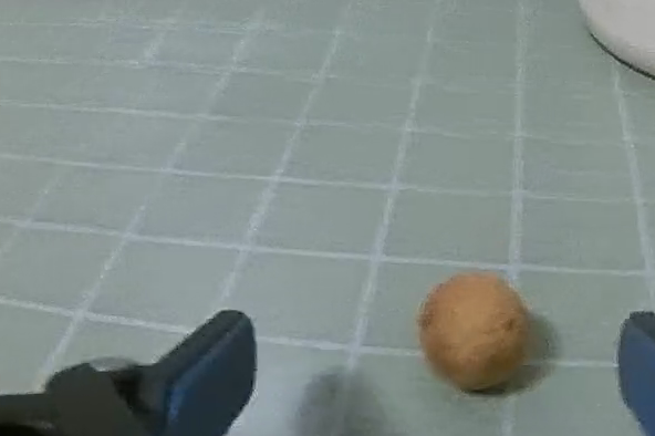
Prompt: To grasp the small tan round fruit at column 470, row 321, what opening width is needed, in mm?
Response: My estimate is 24 millimeters.

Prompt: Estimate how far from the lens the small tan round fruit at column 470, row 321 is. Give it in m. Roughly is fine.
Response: Close to 0.17 meters.

